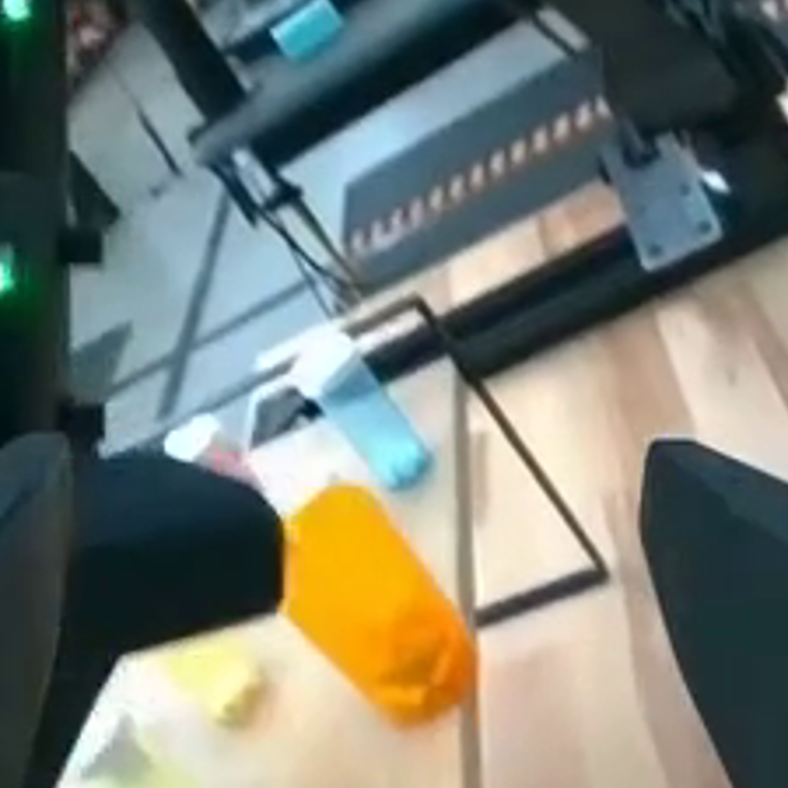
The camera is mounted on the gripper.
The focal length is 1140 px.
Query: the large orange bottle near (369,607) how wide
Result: about 0.040 m
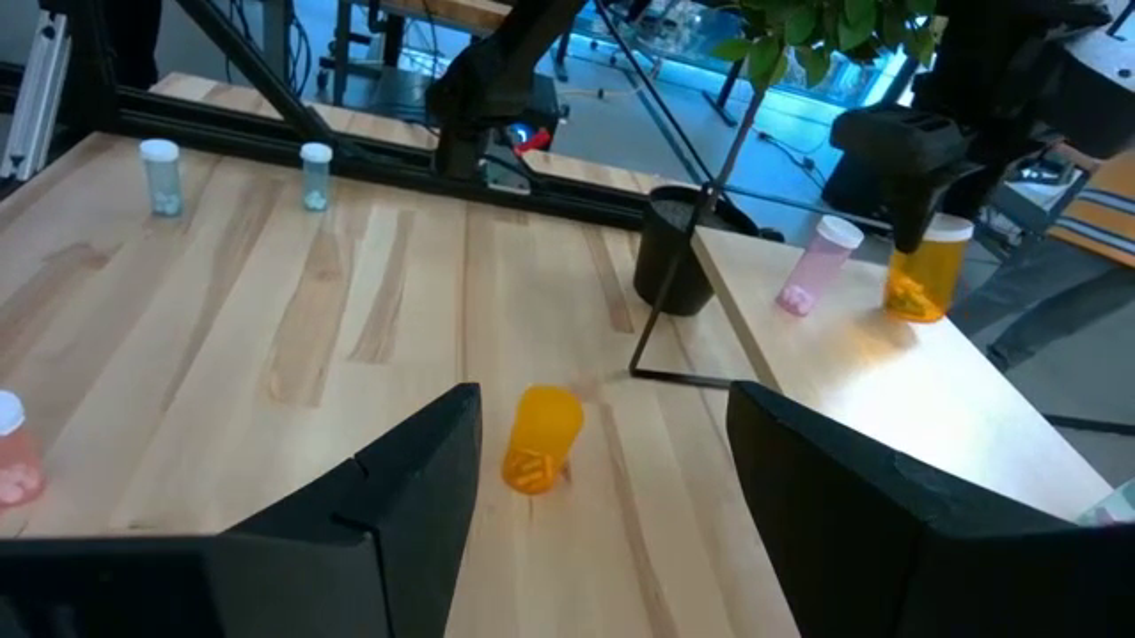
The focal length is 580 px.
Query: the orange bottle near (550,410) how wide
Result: about 0.038 m
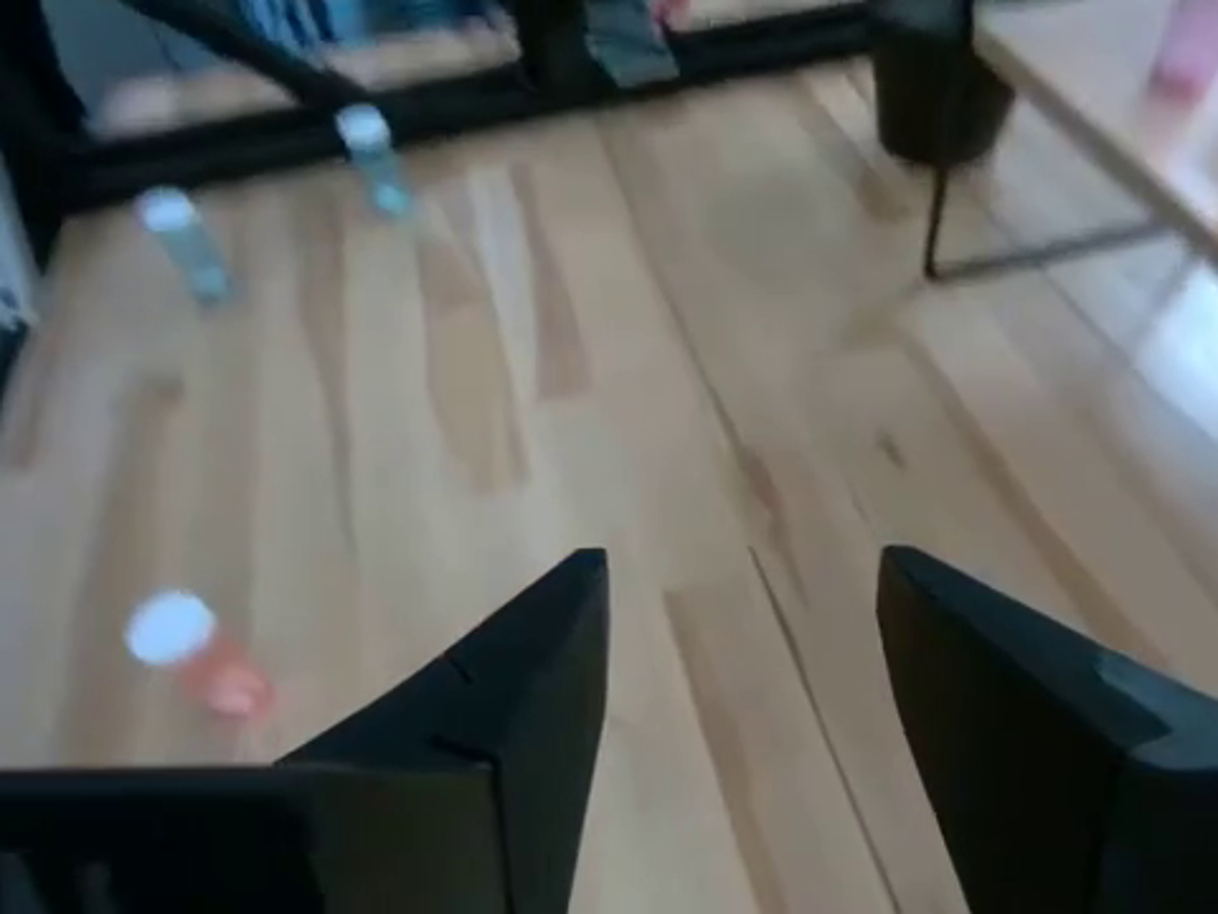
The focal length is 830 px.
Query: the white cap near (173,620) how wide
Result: about 0.029 m
